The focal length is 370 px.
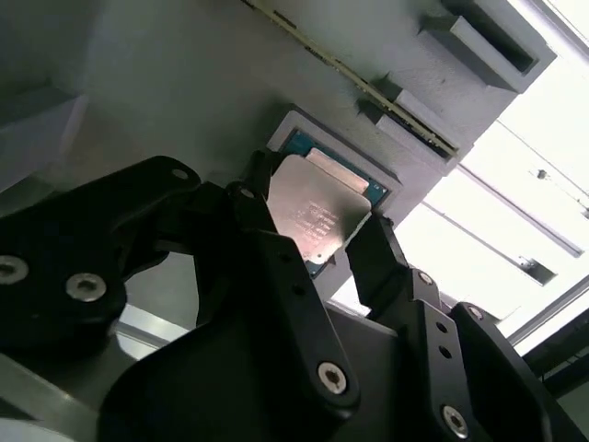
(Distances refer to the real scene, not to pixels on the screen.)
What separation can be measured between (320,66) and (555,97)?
10.3 cm

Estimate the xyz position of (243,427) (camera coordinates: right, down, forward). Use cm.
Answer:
(-0.8, 3.3, 5.7)

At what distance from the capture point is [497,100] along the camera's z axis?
145mm

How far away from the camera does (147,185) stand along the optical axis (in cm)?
9.5

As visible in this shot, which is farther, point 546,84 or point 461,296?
point 461,296

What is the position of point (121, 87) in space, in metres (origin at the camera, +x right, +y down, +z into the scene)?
(-0.066, -0.051, 0.140)

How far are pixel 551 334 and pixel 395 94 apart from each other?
0.635ft

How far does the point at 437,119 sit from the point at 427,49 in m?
0.030

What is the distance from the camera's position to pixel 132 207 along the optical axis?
0.279 feet

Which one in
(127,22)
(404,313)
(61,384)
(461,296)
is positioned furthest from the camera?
(461,296)

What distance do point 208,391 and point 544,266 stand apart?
0.674 feet

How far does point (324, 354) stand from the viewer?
65 mm

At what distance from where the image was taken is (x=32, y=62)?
0.441 feet

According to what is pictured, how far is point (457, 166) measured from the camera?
16.8 centimetres

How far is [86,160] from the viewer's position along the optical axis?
6.05 inches

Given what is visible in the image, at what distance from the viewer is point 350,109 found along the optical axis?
0.146 metres

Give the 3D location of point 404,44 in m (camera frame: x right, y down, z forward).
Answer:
(0.042, -0.065, 0.135)

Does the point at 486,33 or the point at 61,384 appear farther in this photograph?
the point at 486,33

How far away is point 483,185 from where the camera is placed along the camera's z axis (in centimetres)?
17.3

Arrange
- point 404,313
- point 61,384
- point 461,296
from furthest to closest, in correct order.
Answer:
point 461,296, point 404,313, point 61,384

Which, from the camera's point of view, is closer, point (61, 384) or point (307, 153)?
point (61, 384)

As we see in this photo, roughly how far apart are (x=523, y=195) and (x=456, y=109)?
6.5 centimetres

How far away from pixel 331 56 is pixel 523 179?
11.3 centimetres
